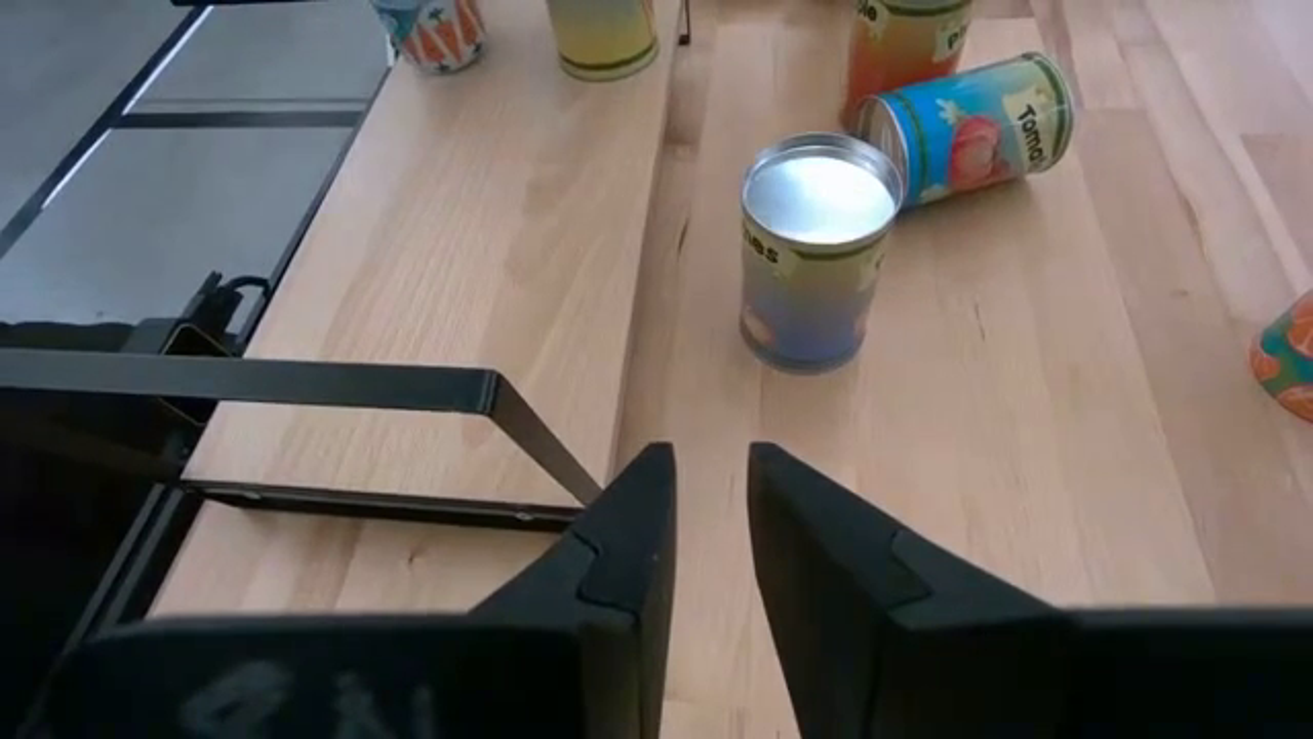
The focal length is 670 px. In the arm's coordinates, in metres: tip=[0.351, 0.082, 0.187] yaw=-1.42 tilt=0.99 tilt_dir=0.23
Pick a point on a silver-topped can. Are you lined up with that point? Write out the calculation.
Silver-topped can: pixel (823, 183)
Going straight down, the gripper lands at: (737, 698)
Gap right in the picture: about 0.052 m
Gap up in the picture: about 0.183 m
Picture right, in the arm's axes = (cos(yaw), sin(yaw)) = (cos(-1.42), sin(-1.42)) = (0.150, -0.989)
Picture up, in the arm's axes = (-sin(yaw), cos(yaw)) = (0.989, 0.150)
Move = gap right * picture right + gap up * picture up = 0.052 * (0.150, -0.989) + 0.183 * (0.989, 0.150) = (0.189, -0.024) m
Goal = tip + move = (0.351, 0.082) + (0.189, -0.024) = (0.540, 0.058) m
Length of the move = sqrt(0.189^2 + (-0.024)^2) = 0.191 m
Lined up (within 0.02 m)? 0.191 >= 0.02, so no
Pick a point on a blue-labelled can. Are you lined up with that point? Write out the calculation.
Blue-labelled can: pixel (969, 130)
Going straight down, the gripper lands at: (737, 698)
Gap right in the picture: about 0.141 m
Gap up in the picture: about 0.258 m
Picture right, in the arm's axes = (cos(yaw), sin(yaw)) = (cos(-1.42), sin(-1.42)) = (0.150, -0.989)
Picture up, in the arm's axes = (-sin(yaw), cos(yaw)) = (0.989, 0.150)
Move = gap right * picture right + gap up * picture up = 0.141 * (0.150, -0.989) + 0.258 * (0.989, 0.150) = (0.276, -0.101) m
Goal = tip + move = (0.351, 0.082) + (0.276, -0.101) = (0.627, -0.019) m
Length of the move = sqrt(0.276^2 + (-0.101)^2) = 0.294 m
Lined up (within 0.02 m)? 0.294 >= 0.02, so no
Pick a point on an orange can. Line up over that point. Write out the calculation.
Orange can: pixel (909, 31)
Going straight down, the gripper lands at: (737, 698)
Gap right in the picture: about 0.118 m
Gap up in the picture: about 0.312 m
Picture right, in the arm's axes = (cos(yaw), sin(yaw)) = (cos(-1.42), sin(-1.42)) = (0.150, -0.989)
Picture up, in the arm's axes = (-sin(yaw), cos(yaw)) = (0.989, 0.150)
Move = gap right * picture right + gap up * picture up = 0.118 * (0.150, -0.989) + 0.312 * (0.989, 0.150) = (0.326, -0.070) m
Goal = tip + move = (0.351, 0.082) + (0.326, -0.070) = (0.677, 0.012) m
Length of the move = sqrt(0.326^2 + (-0.070)^2) = 0.333 m
Lined up before the move (within 0.02 m)? 0.333 >= 0.02, so no
